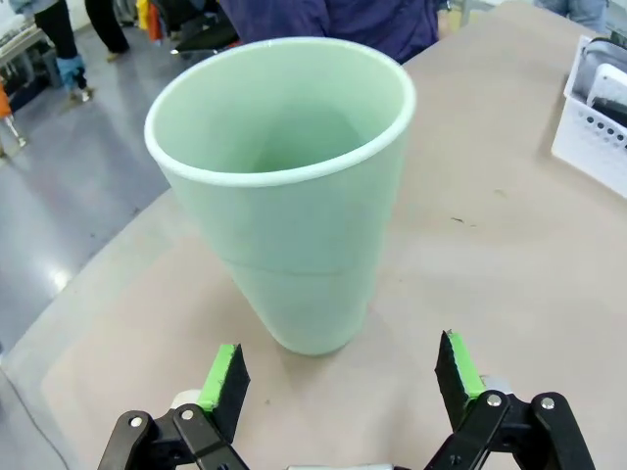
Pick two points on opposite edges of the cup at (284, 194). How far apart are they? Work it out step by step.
True size ≈ 7.8 cm
Edge pixels: (210, 245), (415, 104)
Size in the image = √((415 − 210)² + (245 − 104)²) = 249 px
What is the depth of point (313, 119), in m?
0.154
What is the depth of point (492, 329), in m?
0.212
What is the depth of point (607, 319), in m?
0.202
